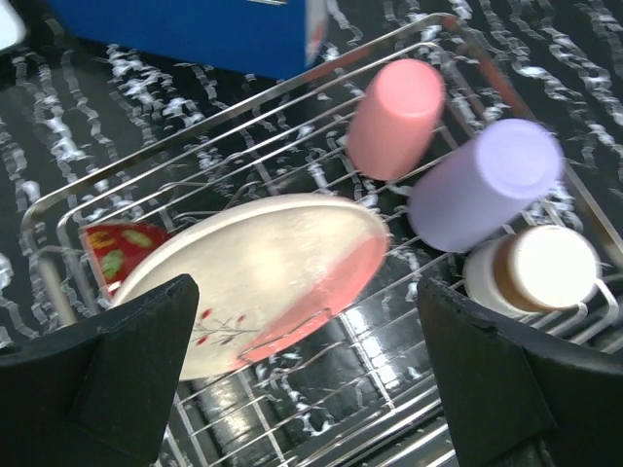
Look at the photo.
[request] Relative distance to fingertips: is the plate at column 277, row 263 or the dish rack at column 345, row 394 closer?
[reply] The plate.
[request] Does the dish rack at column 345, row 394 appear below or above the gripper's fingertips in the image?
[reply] Below.
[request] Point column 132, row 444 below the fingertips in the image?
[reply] Yes.
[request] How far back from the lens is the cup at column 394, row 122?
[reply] 29.5 centimeters.
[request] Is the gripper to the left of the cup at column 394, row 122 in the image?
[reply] Yes.
